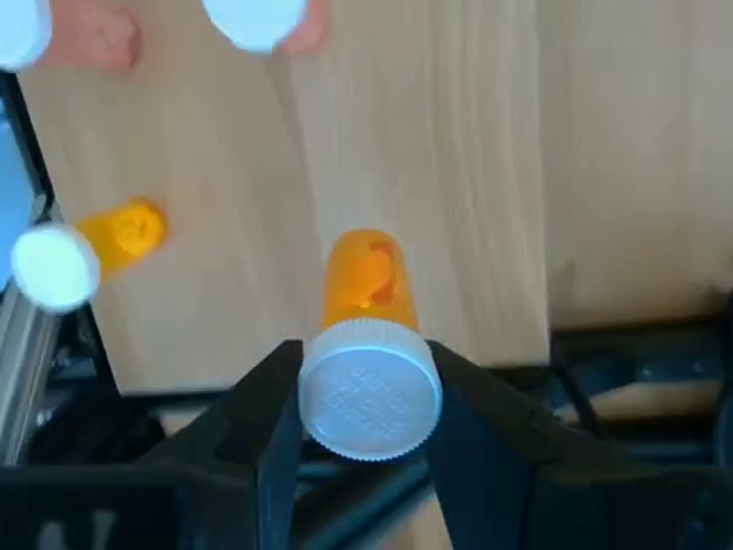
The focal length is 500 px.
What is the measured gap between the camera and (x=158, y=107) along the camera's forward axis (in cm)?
17.8

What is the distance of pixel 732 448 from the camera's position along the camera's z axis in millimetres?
228

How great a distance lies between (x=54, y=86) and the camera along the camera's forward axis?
0.181 meters

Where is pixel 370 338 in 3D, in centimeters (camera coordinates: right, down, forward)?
(0.0, 1.1, 8.6)

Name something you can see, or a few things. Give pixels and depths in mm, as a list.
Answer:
- shelf (443,168): 182 mm
- orange bottle (364,355): 84 mm

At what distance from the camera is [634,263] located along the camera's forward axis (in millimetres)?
226

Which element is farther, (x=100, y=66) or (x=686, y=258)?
(x=686, y=258)

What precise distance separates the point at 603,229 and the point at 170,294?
0.625ft

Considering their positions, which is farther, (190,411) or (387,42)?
(190,411)

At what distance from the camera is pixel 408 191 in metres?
0.185

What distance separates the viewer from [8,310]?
195 millimetres

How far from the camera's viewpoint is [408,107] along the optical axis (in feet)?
0.571

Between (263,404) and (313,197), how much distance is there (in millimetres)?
126

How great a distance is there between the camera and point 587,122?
0.212m

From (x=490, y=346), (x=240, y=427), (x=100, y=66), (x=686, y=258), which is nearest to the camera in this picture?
(x=240, y=427)

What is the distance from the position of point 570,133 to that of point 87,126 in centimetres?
19.9

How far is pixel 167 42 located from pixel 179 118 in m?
0.027

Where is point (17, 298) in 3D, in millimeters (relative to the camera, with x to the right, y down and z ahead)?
(-150, 10, 196)
